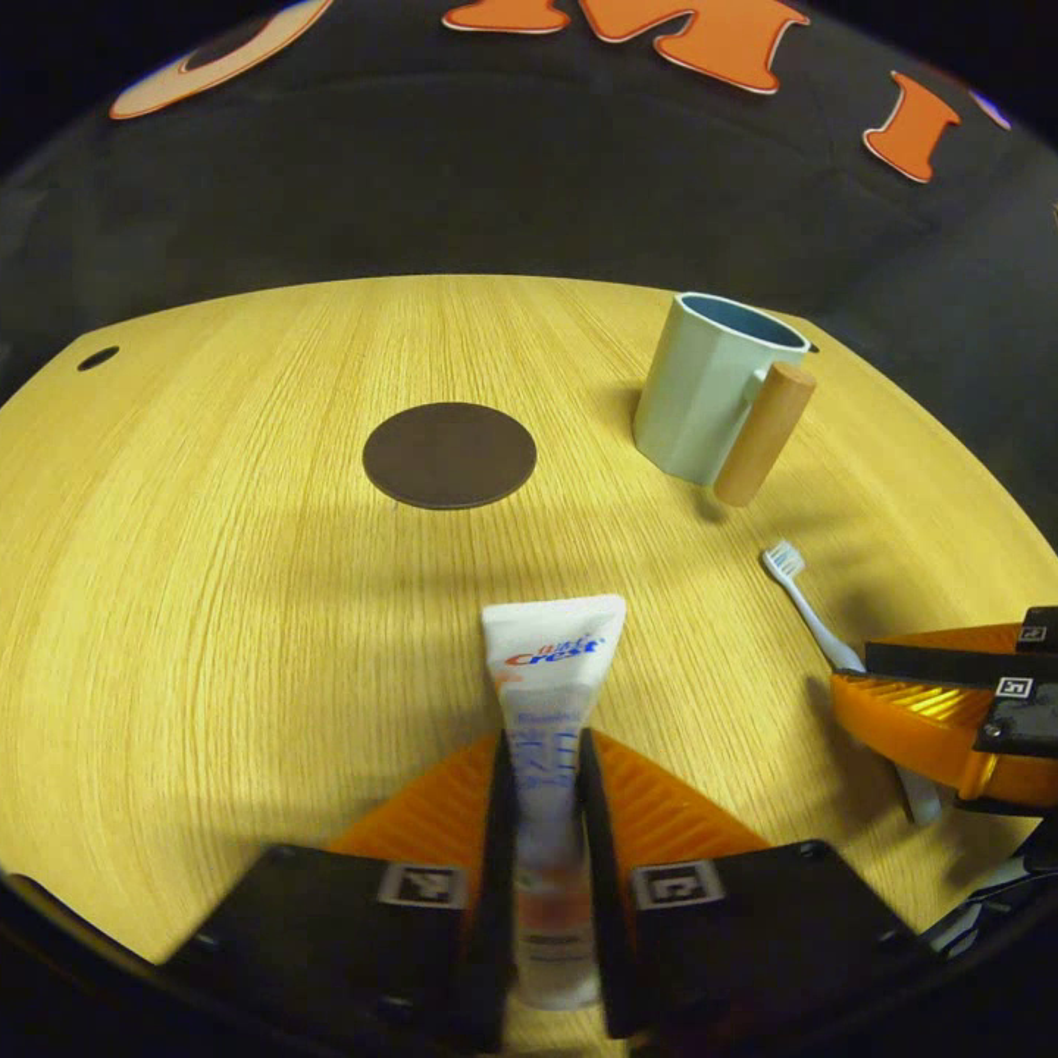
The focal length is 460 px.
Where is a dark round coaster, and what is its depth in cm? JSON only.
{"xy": [447, 457], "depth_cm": 25.1}
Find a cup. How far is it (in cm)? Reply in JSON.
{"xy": [728, 354], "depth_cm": 20.6}
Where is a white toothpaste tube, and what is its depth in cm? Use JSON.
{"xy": [551, 641], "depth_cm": 16.7}
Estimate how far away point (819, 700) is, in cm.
18.0
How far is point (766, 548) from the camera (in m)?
0.238
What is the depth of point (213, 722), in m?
0.134
